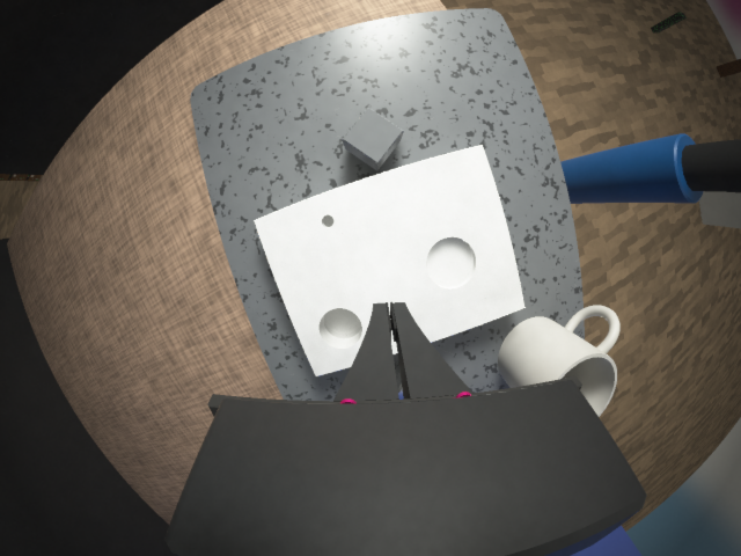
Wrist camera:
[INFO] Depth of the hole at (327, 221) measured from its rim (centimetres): 0.9
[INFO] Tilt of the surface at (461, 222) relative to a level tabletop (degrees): 0
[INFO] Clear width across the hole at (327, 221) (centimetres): 0.9
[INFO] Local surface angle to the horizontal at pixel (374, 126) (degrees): 0
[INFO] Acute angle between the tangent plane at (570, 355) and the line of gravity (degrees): 0
